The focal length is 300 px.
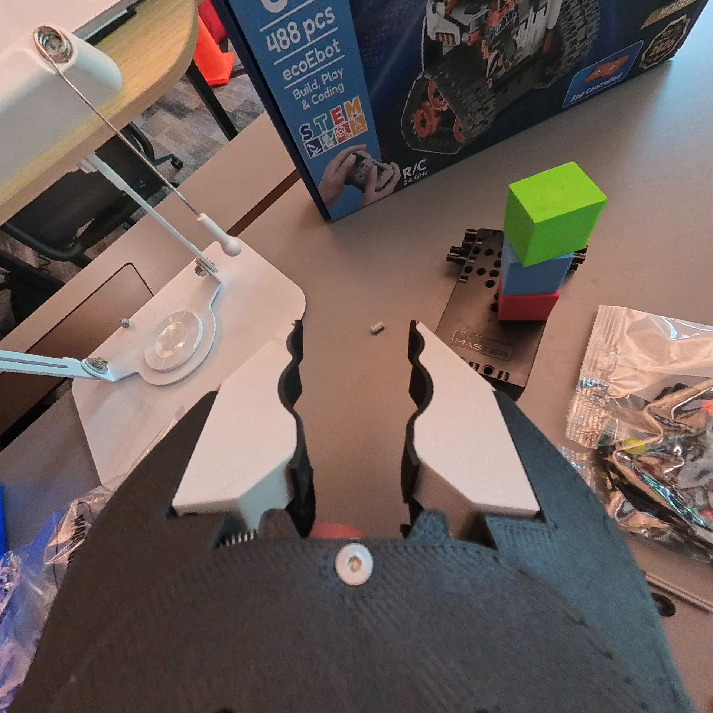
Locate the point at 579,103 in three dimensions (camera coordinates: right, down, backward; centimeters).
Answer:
(19.3, -21.9, -25.8)

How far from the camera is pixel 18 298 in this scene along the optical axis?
4.705 ft

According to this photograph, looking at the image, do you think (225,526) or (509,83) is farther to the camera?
(509,83)

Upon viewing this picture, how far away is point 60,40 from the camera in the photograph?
0.112m

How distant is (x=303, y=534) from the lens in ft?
0.602

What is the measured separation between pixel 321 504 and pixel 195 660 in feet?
0.519

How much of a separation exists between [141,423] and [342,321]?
0.194 meters

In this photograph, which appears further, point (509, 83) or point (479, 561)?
point (509, 83)

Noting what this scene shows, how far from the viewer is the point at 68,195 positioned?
100.1 centimetres

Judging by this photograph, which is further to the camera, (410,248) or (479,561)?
(410,248)

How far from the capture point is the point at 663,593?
0.131 metres

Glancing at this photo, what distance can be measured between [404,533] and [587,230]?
169 mm

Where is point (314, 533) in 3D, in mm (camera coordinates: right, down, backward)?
(-26, 108, -184)

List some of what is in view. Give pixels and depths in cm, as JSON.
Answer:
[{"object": "green cube", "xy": [553, 214], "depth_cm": 11.0}, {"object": "large blue toy box", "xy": [347, 96], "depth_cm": 20.1}, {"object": "black perforated plate", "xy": [490, 347], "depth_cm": 17.4}, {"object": "blue cube", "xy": [534, 272], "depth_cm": 13.9}, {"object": "red cube", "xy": [526, 305], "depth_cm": 16.0}]

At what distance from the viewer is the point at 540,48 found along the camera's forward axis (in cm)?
21.0

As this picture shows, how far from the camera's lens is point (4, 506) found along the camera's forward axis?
0.268m

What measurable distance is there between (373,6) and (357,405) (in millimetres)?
233

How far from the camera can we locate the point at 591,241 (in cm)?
20.6
